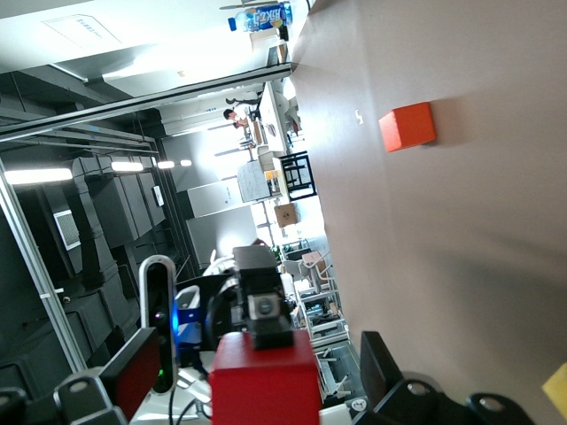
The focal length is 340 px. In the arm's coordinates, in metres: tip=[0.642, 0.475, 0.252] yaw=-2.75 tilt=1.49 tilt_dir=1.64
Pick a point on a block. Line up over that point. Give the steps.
Block: pixel (263, 385)
Where the gripper would land: (263, 338)
Error right in the picture: about 0.018 m
Error up in the picture: about 0.011 m (as if seen from straight overhead; perspective puts the point's pixel below the landing spot)
Picture right, in the arm's axes = (cos(yaw), sin(yaw)) = (cos(-2.75), sin(-2.75)) = (-0.924, -0.382)
Picture up, in the arm's axes = (-sin(yaw), cos(yaw)) = (0.382, -0.924)
Move = error right * picture right + error up * picture up = 0.018 * (-0.924, -0.382) + 0.011 * (0.382, -0.924) = (-0.012, -0.017) m
Target = tip + move = (0.642, 0.475) + (-0.012, -0.017) = (0.630, 0.458) m
Distance to move = sqrt((-0.012)^2 + (-0.017)^2) = 0.021 m
Lined up before the move (within 0.02 m)? 0.021 >= 0.02, so no
